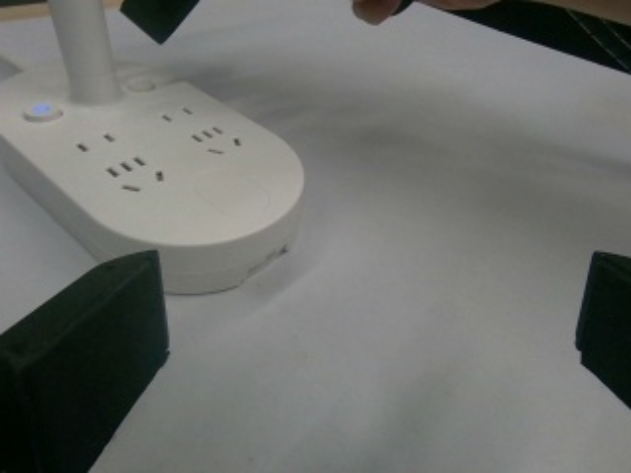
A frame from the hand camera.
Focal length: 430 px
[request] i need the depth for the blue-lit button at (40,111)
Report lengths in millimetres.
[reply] I'd say 211 millimetres.
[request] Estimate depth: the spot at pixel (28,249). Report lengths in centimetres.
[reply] The spot at pixel (28,249) sits about 19.0 centimetres away.
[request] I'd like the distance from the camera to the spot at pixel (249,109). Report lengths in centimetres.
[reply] Roughly 30.4 centimetres from the viewpoint.
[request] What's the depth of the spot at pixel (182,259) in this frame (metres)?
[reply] 0.165 metres.
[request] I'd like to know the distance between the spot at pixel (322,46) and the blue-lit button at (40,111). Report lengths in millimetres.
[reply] I get 269 millimetres.
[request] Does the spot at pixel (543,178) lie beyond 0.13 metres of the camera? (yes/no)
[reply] Yes.
